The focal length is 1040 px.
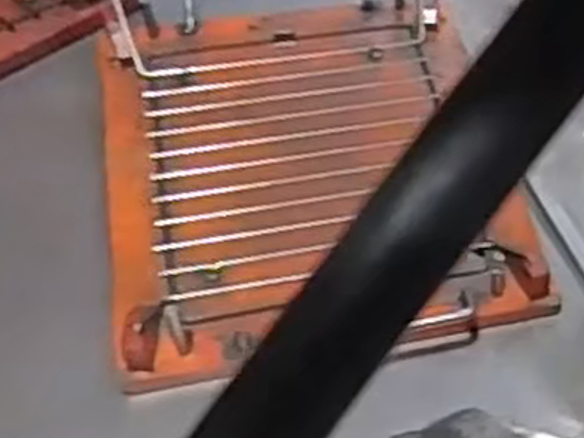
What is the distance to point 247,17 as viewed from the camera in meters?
0.787

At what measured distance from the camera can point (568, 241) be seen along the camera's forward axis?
61.9 centimetres

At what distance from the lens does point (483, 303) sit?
0.591 meters

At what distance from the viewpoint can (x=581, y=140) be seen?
0.693m

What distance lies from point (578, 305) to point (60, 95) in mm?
367

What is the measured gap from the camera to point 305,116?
713 millimetres

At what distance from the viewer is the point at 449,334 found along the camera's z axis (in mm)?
590

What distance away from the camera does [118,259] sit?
63.9 centimetres

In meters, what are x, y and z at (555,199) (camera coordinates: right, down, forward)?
(0.164, -0.013, 0.643)

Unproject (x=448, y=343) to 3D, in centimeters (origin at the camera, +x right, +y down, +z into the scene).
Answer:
(8.9, 7.1, 59.1)

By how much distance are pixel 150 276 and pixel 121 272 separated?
0.016 meters

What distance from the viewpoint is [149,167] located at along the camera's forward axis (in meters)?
0.688

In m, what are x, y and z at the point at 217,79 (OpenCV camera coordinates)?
(-0.045, -0.093, 0.745)

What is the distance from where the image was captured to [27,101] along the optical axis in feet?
2.440
